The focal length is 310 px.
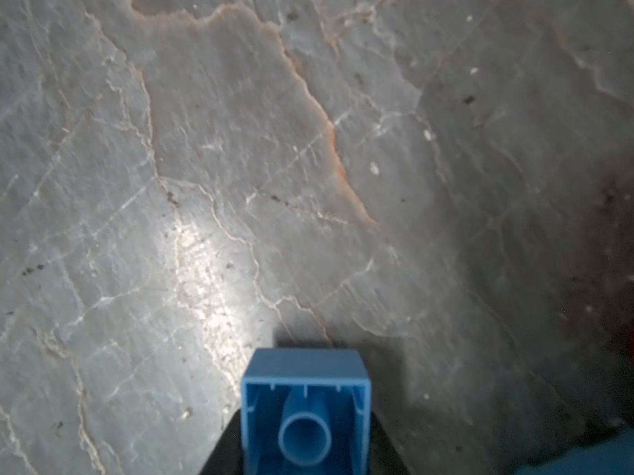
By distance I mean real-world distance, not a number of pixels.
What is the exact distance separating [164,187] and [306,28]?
0.067 m

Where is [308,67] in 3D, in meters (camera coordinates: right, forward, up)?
(-0.003, 0.099, 0.051)

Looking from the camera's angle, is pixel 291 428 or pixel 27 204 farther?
pixel 27 204

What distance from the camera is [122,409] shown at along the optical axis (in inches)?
4.04

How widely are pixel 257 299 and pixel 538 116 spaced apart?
0.332 ft

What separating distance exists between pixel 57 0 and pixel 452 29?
0.435 feet

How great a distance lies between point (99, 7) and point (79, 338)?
0.354 feet

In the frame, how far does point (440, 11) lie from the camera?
0.097 metres

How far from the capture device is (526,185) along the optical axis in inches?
3.74

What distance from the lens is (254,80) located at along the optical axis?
100 millimetres

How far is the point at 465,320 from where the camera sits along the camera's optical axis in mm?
95

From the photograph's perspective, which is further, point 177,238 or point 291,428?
point 177,238

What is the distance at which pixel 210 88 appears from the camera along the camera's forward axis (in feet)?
0.332

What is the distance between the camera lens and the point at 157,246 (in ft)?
0.335

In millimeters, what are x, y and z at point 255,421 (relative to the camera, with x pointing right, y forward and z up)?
(-17, 82, -48)

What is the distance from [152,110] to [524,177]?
0.396ft

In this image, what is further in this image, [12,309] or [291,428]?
[12,309]

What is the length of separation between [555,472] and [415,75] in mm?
115

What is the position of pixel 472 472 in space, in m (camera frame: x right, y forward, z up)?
(0.049, 0.095, -0.069)

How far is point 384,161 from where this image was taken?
0.320ft

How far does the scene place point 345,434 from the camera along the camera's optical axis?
87 mm
